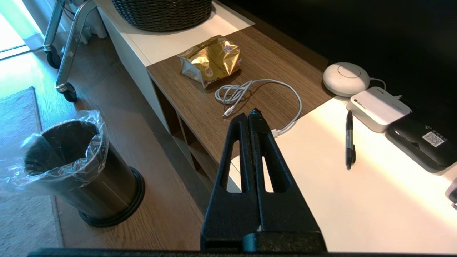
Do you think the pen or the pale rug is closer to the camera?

That would be the pen.

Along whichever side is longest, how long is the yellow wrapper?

Probably 148 millimetres.

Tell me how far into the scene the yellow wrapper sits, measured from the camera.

538 millimetres or so.

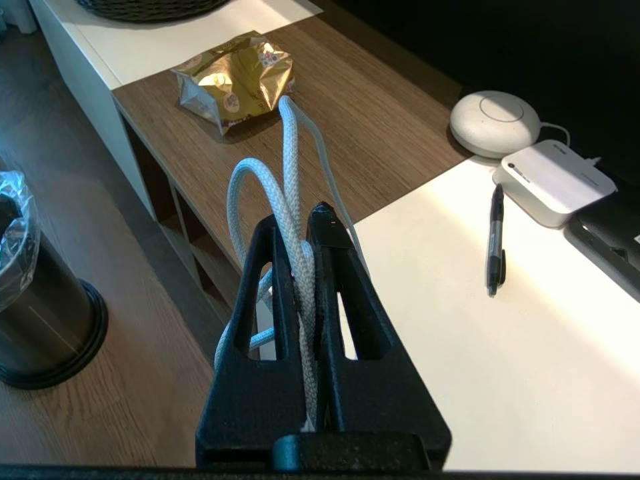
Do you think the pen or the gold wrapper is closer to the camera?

That would be the pen.

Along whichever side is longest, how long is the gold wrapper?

Probably 151 millimetres.

